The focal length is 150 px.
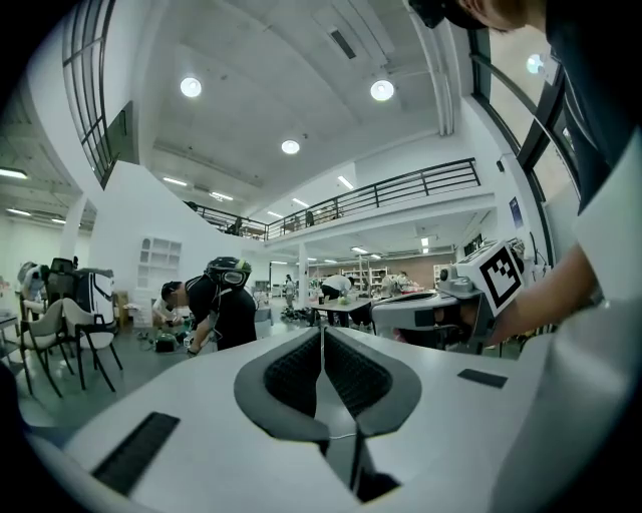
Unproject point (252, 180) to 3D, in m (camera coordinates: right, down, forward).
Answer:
(-4.250, -4.492, 8.345)

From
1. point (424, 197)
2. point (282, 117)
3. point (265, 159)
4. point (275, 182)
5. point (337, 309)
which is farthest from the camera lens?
point (275, 182)

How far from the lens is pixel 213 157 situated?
235.26 inches

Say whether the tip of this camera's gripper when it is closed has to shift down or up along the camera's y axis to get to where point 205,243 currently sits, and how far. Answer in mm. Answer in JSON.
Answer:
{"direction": "up", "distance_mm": 376}

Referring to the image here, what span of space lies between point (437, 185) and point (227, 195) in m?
11.690

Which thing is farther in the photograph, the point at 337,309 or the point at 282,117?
the point at 282,117

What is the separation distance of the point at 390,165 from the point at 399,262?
7194 millimetres

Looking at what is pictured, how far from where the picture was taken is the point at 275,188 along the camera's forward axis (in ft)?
30.037

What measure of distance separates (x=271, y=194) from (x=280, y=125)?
4.940m

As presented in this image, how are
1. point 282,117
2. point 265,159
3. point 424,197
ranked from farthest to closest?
point 265,159 → point 282,117 → point 424,197

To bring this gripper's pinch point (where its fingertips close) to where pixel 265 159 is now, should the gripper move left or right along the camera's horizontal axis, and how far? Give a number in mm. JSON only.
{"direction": "left", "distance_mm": 2899}

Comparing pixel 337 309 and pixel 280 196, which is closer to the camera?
pixel 337 309

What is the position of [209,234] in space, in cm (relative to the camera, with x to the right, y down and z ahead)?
(-390.2, -64.8, 455.7)

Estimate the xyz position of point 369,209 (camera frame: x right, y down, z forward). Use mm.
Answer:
(1708, -1548, 5110)

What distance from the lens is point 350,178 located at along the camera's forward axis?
26.396 feet

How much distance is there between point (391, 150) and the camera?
5.033 metres

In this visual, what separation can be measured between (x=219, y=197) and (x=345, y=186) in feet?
28.258

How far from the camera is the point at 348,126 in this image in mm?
5173

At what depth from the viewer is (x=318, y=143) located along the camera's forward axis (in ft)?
19.960

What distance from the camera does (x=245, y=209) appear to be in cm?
1080.7

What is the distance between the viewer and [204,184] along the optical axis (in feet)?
25.185

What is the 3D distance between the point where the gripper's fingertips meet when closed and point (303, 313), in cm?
567.2

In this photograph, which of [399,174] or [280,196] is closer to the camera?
[399,174]

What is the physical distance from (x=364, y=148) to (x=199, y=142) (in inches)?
292.88

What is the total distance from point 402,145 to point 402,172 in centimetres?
131.7

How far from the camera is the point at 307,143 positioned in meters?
6.040

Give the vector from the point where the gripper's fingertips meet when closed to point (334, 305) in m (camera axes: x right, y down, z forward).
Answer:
(0.234, 0.894, 2.573)
